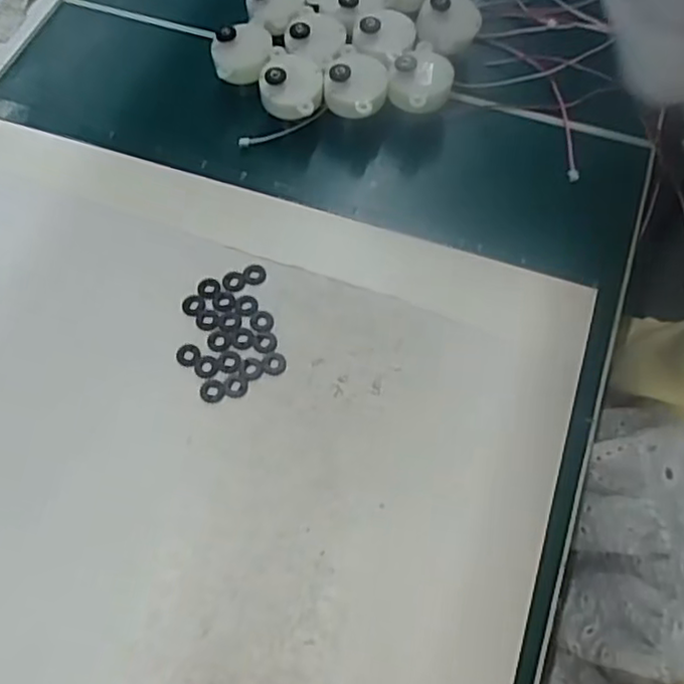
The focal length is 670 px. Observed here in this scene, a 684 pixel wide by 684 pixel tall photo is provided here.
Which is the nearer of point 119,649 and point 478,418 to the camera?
point 119,649

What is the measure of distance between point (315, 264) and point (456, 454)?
0.108 meters

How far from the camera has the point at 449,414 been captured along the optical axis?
283 mm

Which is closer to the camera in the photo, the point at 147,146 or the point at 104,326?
the point at 104,326

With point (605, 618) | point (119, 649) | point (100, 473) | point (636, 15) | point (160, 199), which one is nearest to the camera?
point (636, 15)

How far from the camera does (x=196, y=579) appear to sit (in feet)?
0.833

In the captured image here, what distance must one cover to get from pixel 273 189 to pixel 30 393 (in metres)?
0.151

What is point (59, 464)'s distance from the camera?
0.887ft

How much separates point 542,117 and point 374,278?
0.442ft

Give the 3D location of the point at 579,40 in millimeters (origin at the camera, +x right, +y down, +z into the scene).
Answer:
(126, -161, 370)

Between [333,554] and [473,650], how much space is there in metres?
0.059

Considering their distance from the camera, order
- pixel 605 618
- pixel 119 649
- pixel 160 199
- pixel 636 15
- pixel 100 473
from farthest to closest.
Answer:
pixel 160 199, pixel 605 618, pixel 100 473, pixel 119 649, pixel 636 15

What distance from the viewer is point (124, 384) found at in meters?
0.287

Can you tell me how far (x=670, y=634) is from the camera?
0.250m

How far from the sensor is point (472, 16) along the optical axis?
35.5 centimetres

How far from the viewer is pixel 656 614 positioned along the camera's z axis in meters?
0.264

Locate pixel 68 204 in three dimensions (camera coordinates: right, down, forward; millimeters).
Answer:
(-139, -70, 329)

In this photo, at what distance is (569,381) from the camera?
29.0cm

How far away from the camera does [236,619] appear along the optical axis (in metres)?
0.249

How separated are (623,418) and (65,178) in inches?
11.50

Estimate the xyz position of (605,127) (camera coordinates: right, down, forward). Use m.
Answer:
(0.133, -0.110, 0.356)

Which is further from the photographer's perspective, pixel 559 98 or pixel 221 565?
pixel 559 98

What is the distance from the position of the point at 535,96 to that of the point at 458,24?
0.182ft
